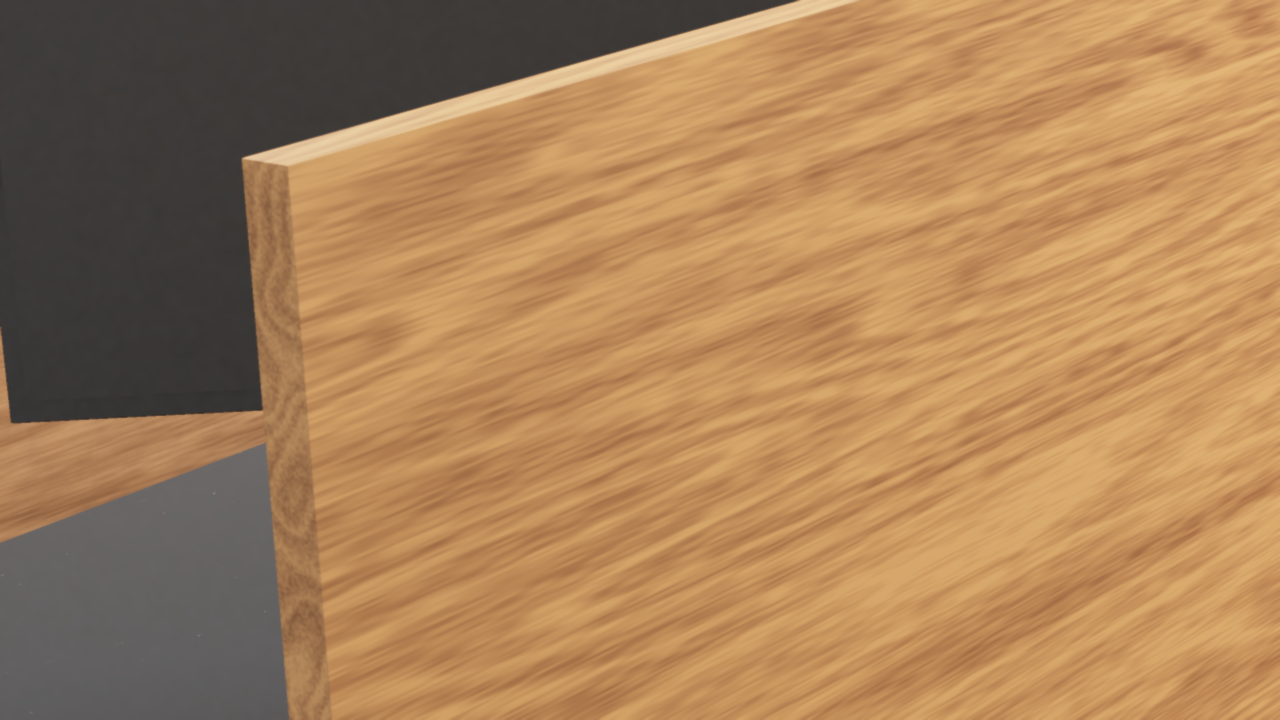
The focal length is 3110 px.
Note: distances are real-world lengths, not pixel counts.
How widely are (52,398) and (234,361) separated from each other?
93 millimetres

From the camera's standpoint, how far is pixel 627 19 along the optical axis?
1.508 m

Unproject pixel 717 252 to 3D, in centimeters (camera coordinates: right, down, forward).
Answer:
(2.8, -3.8, 110.9)

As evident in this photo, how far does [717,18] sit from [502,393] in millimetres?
517

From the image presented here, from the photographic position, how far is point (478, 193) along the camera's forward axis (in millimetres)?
1005

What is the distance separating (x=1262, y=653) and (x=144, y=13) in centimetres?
61.8

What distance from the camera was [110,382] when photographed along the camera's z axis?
1.553m

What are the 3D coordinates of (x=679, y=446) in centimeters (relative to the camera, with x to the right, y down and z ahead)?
(1.4, 3.1, 110.9)

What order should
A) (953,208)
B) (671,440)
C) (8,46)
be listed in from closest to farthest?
1. (671,440)
2. (953,208)
3. (8,46)

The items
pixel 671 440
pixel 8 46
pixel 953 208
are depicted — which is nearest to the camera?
pixel 671 440

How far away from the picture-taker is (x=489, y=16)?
4.939ft

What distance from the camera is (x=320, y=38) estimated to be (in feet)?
4.941

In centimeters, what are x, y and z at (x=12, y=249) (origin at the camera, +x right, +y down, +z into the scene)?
(-30.9, -5.4, 153.2)

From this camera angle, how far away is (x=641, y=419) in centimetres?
109.0

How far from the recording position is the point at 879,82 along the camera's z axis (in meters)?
1.171

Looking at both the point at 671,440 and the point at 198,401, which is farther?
the point at 198,401

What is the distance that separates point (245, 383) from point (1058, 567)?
44.5cm

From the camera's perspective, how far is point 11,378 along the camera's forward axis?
155.2 cm

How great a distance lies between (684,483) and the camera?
1115 millimetres

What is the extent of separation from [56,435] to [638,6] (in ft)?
2.911

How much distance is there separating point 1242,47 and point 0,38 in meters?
0.588

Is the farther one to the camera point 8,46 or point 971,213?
point 8,46
